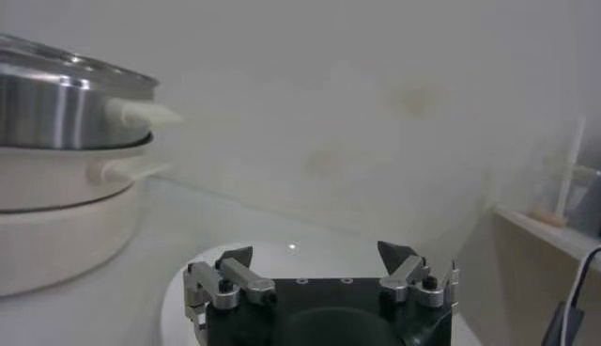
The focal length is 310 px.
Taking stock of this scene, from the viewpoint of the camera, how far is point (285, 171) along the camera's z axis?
2.212 feet

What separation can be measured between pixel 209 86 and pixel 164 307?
0.475 m

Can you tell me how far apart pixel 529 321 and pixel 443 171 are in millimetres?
435

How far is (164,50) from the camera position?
0.637m

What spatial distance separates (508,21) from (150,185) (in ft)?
2.589

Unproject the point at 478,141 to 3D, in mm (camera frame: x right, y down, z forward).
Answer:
(373, -79, 654)

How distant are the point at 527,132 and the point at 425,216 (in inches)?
10.79

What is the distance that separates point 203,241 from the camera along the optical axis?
48.6 cm

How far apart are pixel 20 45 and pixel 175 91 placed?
25.1cm

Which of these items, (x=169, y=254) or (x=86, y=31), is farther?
(x=86, y=31)

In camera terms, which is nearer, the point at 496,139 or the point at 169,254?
the point at 169,254

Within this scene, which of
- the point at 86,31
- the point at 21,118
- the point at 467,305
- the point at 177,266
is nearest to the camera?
the point at 21,118

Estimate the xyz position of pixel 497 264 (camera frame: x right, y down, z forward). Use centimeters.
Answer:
(45.4, 20.0, 71.6)

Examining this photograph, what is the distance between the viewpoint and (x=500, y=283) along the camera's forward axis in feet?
2.377

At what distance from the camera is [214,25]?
2.056 feet

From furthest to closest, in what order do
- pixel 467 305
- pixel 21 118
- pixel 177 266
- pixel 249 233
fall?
pixel 467 305 > pixel 249 233 > pixel 177 266 > pixel 21 118

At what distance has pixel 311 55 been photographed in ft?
2.035

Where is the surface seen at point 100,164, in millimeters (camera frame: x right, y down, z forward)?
(-197, -14, 299)

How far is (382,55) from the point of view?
61.8cm

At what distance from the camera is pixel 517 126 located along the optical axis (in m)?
0.646

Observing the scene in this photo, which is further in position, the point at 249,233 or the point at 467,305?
the point at 467,305

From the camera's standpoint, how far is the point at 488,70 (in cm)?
62.1

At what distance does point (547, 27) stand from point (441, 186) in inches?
14.50
